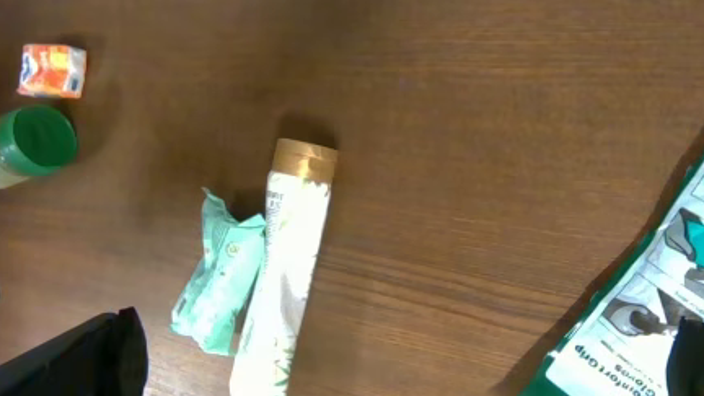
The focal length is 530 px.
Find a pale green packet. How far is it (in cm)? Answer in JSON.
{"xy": [215, 292], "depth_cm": 39.6}
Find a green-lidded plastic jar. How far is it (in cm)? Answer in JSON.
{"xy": [17, 147], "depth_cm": 48.4}
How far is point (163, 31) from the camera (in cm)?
52.4
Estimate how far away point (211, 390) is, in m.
0.435
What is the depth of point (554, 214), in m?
0.356
